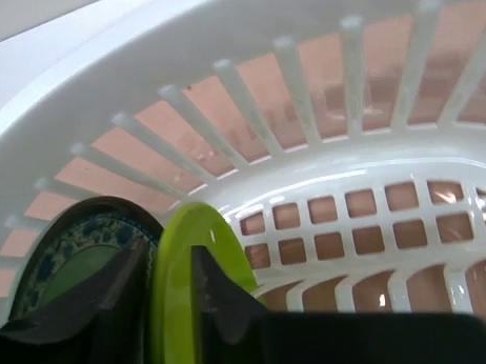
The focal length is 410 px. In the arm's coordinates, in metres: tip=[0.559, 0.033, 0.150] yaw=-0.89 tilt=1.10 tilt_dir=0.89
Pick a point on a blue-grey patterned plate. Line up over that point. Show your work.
Blue-grey patterned plate: at (70, 257)
Where the gripper would land: (166, 252)
Error right in the picture ≈ -0.059 m
Error up in the picture ≈ 0.000 m
Picture right, in the arm's axes = (cos(yaw), sin(yaw)) = (cos(-0.89), sin(-0.89)) = (0.629, -0.777)
Picture up, in the arm's axes = (-sin(yaw), cos(yaw)) = (0.777, 0.629)
Move = error right · picture right + error up · picture up = -0.059 · (0.629, -0.777) + 0.000 · (0.777, 0.629) = (-0.037, 0.046) m
New position = tip + move = (0.559, 0.033) + (-0.037, 0.046) = (0.522, 0.079) m
Length of the move = √((-0.037)² + 0.046²) = 0.059 m
Lined up before moving (within 0.02 m)? 0.059 ≥ 0.02, so no
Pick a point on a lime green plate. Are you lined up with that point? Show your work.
Lime green plate: at (181, 349)
Where the gripper would land: (166, 252)
Error right in the picture ≈ 0.002 m
Error up in the picture ≈ -0.036 m
Picture right, in the arm's axes = (cos(yaw), sin(yaw)) = (cos(-0.89), sin(-0.89)) = (0.629, -0.777)
Picture up, in the arm's axes = (-sin(yaw), cos(yaw)) = (0.777, 0.629)
Move = error right · picture right + error up · picture up = 0.002 · (0.629, -0.777) + (-0.036) · (0.777, 0.629) = (-0.027, -0.024) m
New position = tip + move = (0.559, 0.033) + (-0.027, -0.024) = (0.532, 0.009) m
Length of the move = √((-0.027)² + (-0.024)²) = 0.036 m
Lined up (within 0.02 m)? 0.036 ≥ 0.02, so no
